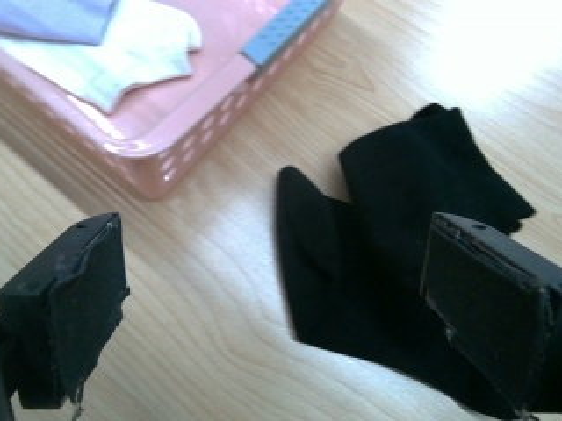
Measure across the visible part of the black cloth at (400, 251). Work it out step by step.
Physical size ≈ 14.2 cm
Opposite edges: (390, 368), (412, 119)
Apparent size = sqrt((412 - 390)^2 + (368 - 119)^2) = 250 px
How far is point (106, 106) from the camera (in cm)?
22.8
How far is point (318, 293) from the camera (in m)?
0.206
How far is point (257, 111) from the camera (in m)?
0.242
